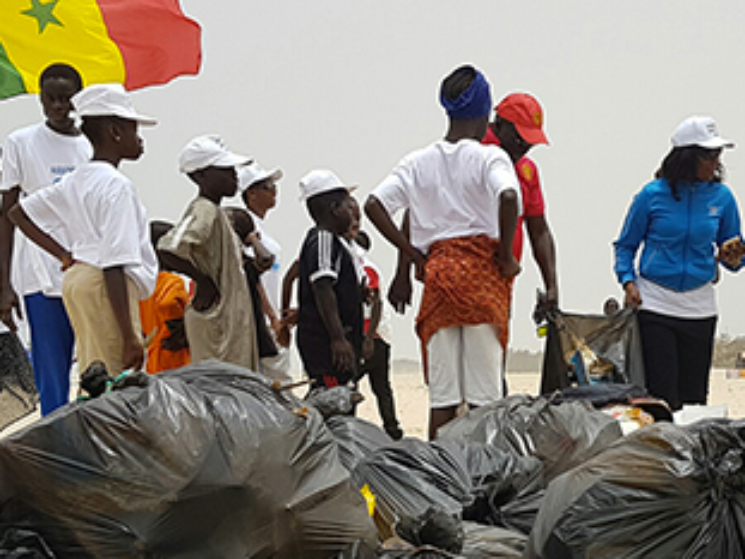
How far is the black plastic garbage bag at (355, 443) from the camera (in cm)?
328.1
